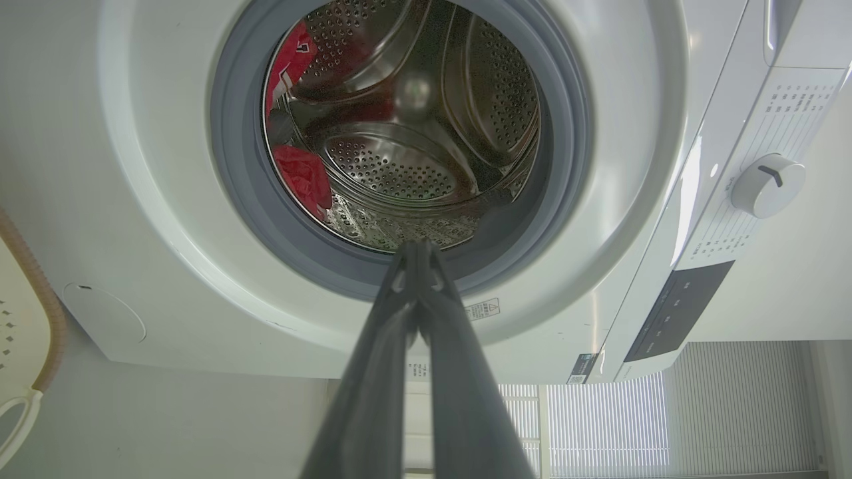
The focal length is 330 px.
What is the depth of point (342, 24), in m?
0.58
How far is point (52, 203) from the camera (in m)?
0.32
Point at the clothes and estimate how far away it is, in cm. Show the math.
Pixel: (302, 175)
Edges: (290, 146), (325, 215)
Size in the image = sqrt((325 - 290)^2 + (215 - 146)^2) = 77 px
Real size ≈ 12.7 cm
Distance = focal length * real size / size in the image = 330 * 12.7 / 77 = 54.4 cm
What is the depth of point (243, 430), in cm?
86.1
